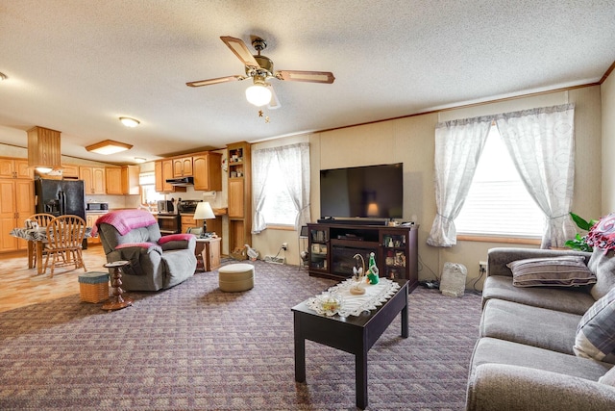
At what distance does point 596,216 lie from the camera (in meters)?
2.78

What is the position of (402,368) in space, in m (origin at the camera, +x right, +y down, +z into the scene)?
(0.64, 1.10, 1.86)

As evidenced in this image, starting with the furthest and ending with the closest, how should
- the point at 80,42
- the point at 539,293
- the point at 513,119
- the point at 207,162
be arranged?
the point at 207,162
the point at 513,119
the point at 80,42
the point at 539,293

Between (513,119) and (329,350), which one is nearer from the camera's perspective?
(329,350)

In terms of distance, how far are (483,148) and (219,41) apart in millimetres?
3078

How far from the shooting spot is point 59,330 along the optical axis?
2.48 meters

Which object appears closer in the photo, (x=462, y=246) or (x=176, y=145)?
(x=462, y=246)

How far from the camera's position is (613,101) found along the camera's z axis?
2451mm

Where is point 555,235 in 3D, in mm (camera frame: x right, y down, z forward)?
(2598, 312, 2871)

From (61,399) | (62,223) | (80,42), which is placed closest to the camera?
(61,399)

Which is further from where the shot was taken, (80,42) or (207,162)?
(207,162)

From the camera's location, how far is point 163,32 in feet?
7.03

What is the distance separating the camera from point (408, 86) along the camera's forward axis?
2.90 m

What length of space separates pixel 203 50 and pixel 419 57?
186 cm

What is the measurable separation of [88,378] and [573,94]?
4.87 meters

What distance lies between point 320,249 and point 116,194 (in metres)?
6.74

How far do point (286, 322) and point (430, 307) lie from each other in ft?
4.97

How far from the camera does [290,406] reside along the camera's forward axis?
153cm

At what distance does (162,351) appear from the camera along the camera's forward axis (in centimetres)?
212

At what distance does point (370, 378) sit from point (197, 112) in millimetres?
3731

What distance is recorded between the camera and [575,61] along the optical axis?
7.73 ft

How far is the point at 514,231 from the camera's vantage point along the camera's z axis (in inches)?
125

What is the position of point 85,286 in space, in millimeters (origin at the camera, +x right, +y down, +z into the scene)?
(-2518, 914, 3107)
